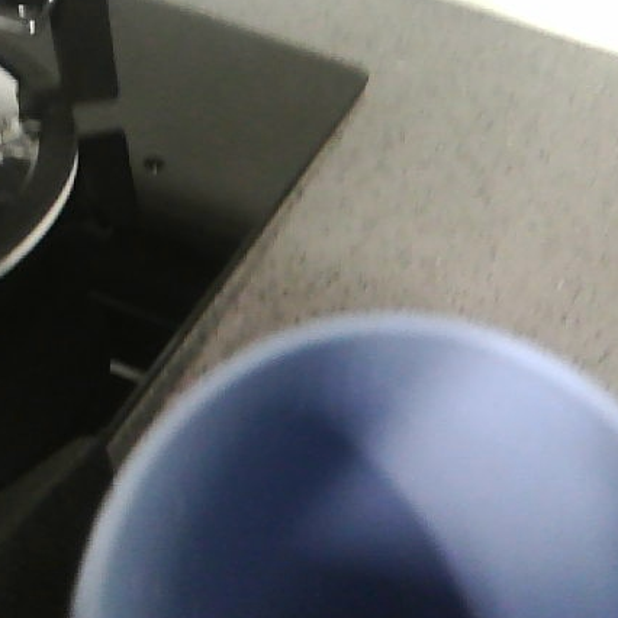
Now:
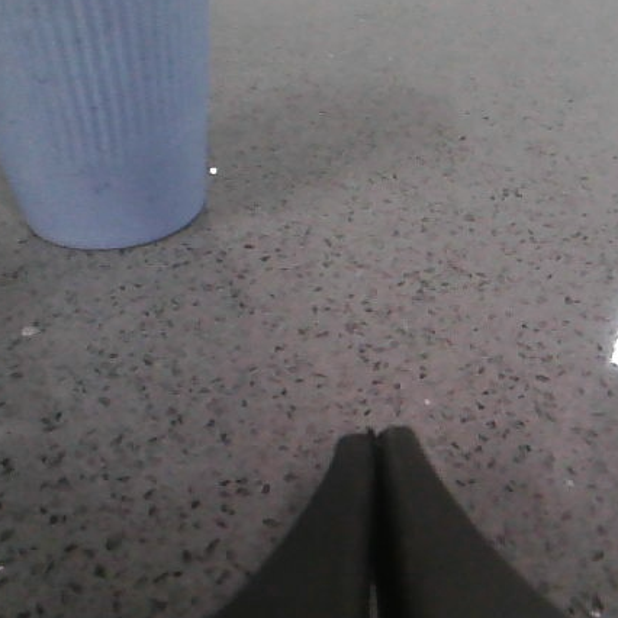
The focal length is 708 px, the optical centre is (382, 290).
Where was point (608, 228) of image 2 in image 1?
out of view
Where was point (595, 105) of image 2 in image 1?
out of view
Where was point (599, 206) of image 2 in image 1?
out of view
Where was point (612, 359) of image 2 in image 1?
out of view
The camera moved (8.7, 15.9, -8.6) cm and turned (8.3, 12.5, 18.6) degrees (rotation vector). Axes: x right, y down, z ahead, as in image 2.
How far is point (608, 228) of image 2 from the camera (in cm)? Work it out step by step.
Match in image 1: out of view, so can't triangulate
Depth ≈ 24.7 cm
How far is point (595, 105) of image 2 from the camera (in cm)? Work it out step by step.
Match in image 1: out of view, so can't triangulate
Depth ≈ 33.4 cm
